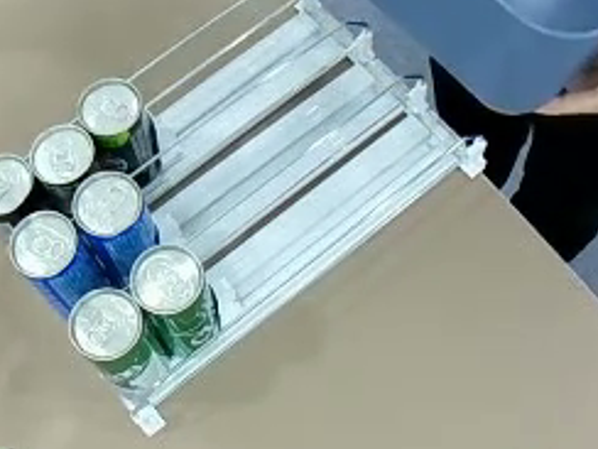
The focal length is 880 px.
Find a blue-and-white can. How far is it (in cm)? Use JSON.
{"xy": [111, 212], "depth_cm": 63.1}
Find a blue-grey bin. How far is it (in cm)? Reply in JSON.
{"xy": [515, 28], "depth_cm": 47.8}
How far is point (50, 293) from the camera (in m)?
0.644
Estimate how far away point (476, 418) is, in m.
0.695
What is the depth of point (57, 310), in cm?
70.8
